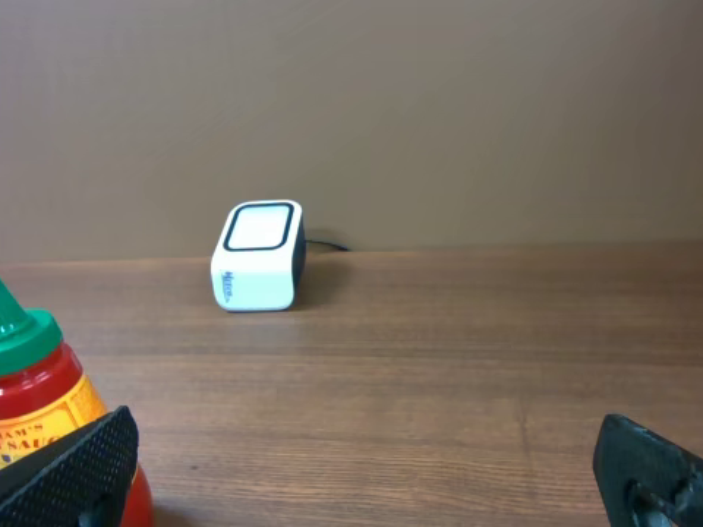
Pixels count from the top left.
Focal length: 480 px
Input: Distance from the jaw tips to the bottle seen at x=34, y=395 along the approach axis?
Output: 0.093 metres along the approach axis.
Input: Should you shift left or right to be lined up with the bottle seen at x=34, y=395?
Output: Left!
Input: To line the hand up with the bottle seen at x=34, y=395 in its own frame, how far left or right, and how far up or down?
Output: It's 0.149 metres to the left and 0.071 metres down in the gripper's frame.
